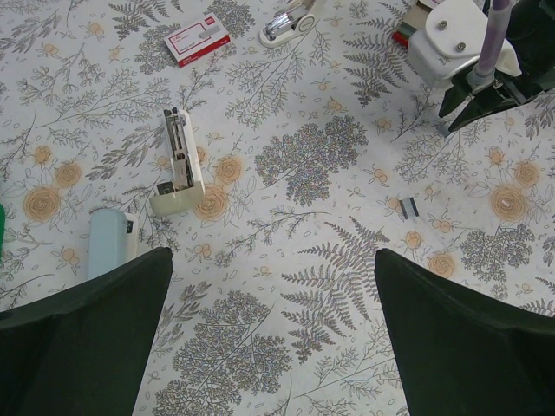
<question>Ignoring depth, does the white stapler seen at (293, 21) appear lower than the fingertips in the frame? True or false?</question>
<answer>False</answer>
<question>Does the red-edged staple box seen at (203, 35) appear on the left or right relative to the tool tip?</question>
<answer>left</answer>
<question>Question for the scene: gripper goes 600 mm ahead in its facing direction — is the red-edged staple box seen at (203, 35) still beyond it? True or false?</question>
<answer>False</answer>
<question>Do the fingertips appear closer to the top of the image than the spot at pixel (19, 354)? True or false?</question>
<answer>True</answer>
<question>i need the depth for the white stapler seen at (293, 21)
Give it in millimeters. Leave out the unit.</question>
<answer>390</answer>
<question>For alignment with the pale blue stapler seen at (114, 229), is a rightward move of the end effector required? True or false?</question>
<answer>False</answer>
